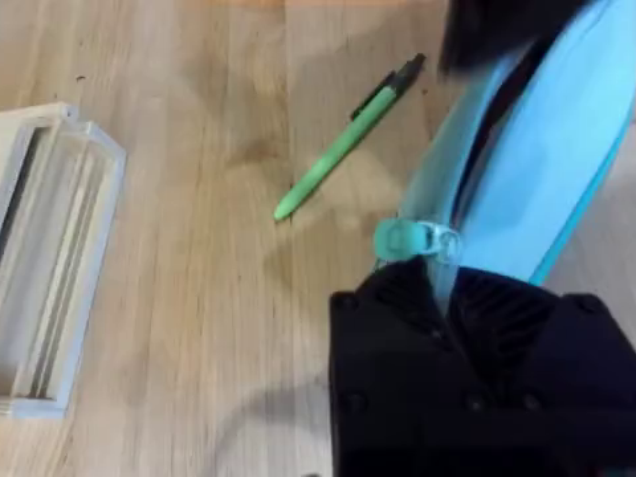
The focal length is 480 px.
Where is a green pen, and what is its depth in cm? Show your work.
Position in the image: (399, 78)
Endpoints: (275, 215), (422, 54)
Apparent size = sqrt((422 - 275)^2 + (215 - 54)^2) = 218 px
True size: about 14.7 cm
Depth = focal length * true size / apparent size = 480 * 14.7 / 218 = 32.4 cm
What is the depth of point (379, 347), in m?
0.14
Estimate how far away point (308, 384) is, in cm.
27.0
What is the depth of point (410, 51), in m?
0.34
